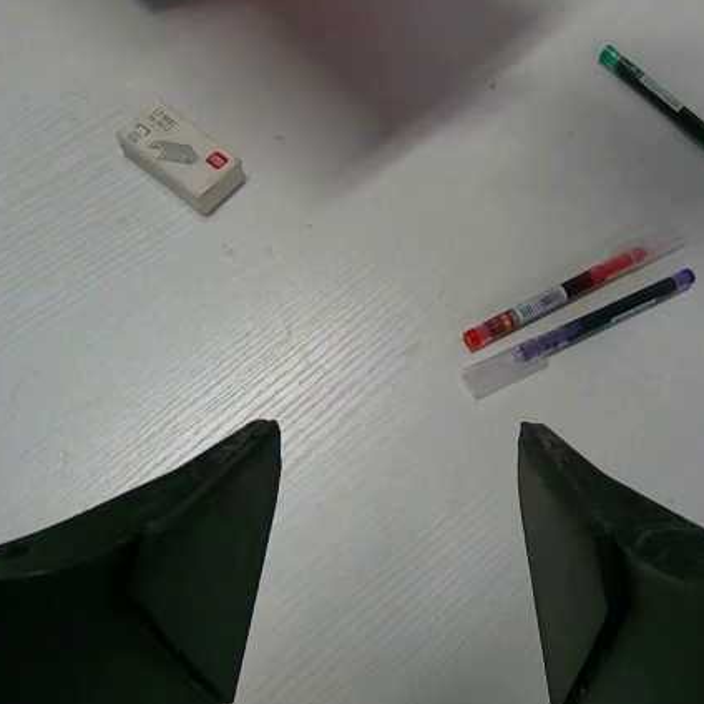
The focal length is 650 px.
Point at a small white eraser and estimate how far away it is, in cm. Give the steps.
Pixel: (160, 140)
Edge pixels: (134, 120), (230, 194)
Apparent size = sqrt((230 - 134)^2 + (194 - 120)^2) = 121 px
Actual size ≈ 5.7 cm
Distance = focal length * actual size / apparent size = 650 * 5.7 / 121 = 30.6 cm
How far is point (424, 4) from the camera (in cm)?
38.7
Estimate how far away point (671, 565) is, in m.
0.068
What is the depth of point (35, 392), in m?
0.289
